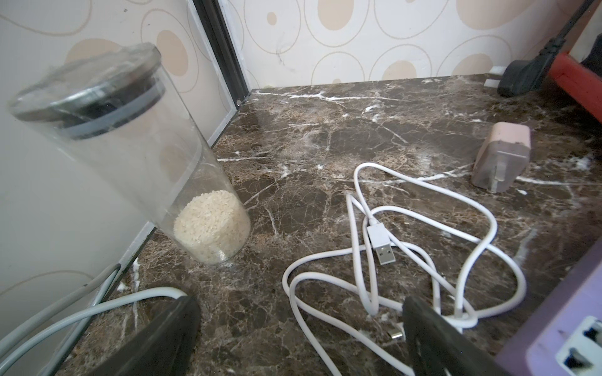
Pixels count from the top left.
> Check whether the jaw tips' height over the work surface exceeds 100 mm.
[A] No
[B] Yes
A
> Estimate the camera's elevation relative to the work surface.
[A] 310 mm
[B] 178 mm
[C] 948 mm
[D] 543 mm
B
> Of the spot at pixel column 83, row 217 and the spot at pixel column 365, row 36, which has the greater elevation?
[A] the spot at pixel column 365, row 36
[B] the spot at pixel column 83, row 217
A
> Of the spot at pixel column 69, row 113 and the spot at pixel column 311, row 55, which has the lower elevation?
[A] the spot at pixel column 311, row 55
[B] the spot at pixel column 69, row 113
A
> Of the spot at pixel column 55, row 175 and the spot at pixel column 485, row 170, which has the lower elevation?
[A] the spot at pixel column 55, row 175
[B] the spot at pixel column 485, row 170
B
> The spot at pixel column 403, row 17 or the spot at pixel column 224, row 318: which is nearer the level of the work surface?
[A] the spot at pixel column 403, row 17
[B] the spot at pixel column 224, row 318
B
